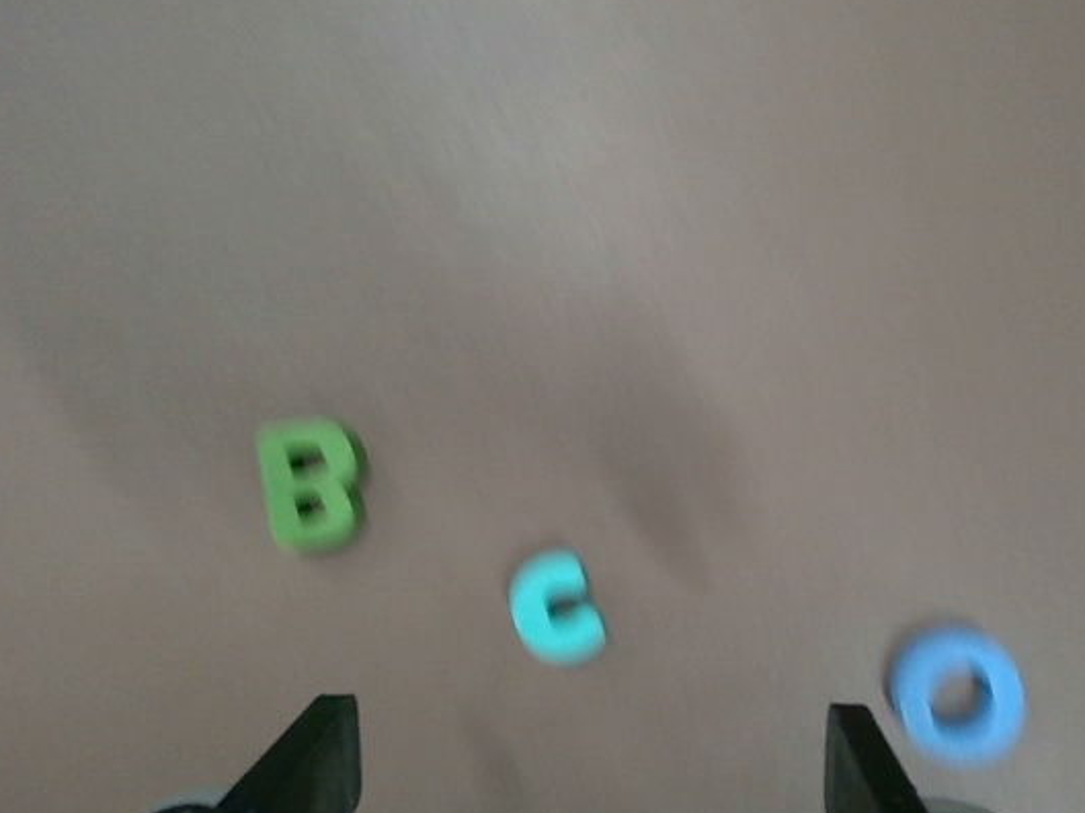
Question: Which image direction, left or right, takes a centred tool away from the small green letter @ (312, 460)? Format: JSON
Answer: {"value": "right"}

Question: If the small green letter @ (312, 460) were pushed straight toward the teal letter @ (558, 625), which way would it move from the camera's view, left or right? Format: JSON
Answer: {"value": "right"}

